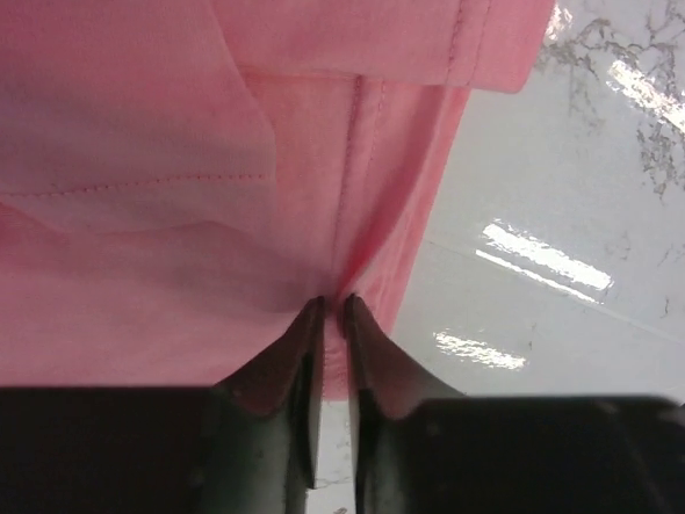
I want to know how far point (438, 94) is from the camera. Use a full sentence. The camera sees point (438, 94) at a depth of 4.7 inches.
Point (423, 216) and point (525, 374): distance? Use a full sentence. Point (525, 374) lies at a distance from point (423, 216) of about 4.2 inches.
What distance separates point (221, 41) from point (159, 232)? Use a full sentence. distance from point (221, 41) to point (159, 232) is roughly 2.2 inches
what's the real distance point (346, 376) to point (438, 94)
Use a full sentence. distance from point (346, 376) to point (438, 94) is roughly 4.3 inches
point (423, 216) vs point (346, 376), which is further away
Use a full sentence. Comparing point (423, 216) with point (346, 376), the object at greater depth is point (346, 376).
